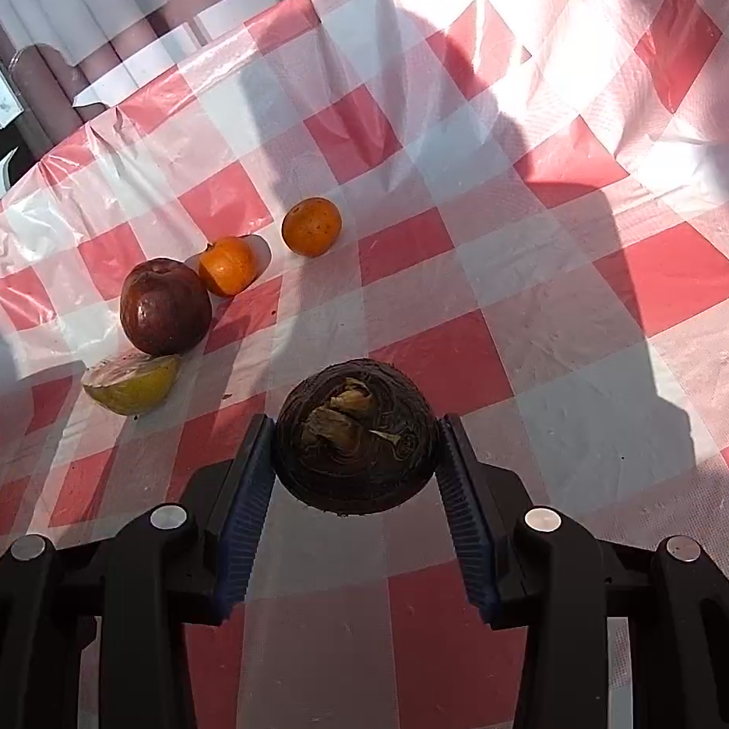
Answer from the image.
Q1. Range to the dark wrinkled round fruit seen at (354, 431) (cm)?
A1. about 10.6 centimeters

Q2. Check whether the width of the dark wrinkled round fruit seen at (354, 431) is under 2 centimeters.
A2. no

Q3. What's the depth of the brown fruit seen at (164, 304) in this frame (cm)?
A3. about 28.4 centimeters

